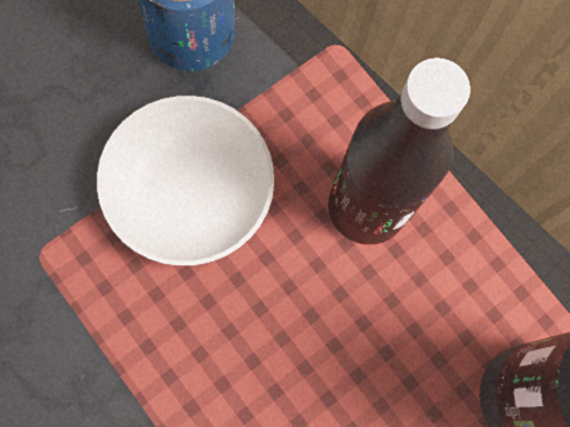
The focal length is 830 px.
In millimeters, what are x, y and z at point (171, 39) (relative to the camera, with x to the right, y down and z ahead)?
(-81, -123, 589)

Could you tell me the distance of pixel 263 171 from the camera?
1.982 ft

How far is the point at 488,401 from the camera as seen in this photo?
22.62 inches

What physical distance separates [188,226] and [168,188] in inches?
1.28

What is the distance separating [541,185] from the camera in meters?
1.199

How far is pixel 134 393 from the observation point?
584 millimetres

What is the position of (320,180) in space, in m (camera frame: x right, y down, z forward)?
(0.026, -0.025, 0.628)

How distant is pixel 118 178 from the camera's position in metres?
0.605

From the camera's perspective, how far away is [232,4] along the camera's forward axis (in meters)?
0.591

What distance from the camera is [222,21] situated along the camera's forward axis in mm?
586

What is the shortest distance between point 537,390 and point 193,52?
1.081 feet

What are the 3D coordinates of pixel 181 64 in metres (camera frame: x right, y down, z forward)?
(-0.079, -0.113, 0.628)

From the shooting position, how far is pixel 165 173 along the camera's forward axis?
0.619 meters

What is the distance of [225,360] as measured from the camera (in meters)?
0.593
